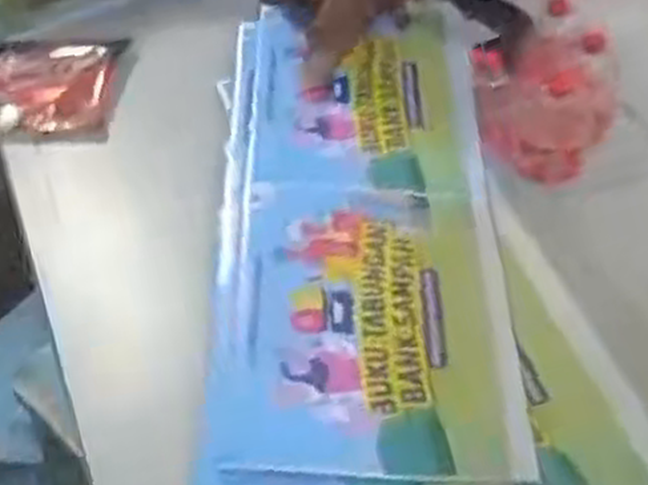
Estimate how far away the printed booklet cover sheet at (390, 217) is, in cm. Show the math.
Opposite edges: (423, 2), (423, 484)
Physical size ≈ 22.8 cm
Size in pixels = 484 − 2 = 482 px
Focal length ≈ 970 px
Distance = focal length × physical size ÷ size in pixels = 970 × 22.8 ÷ 482 = 45.9 cm
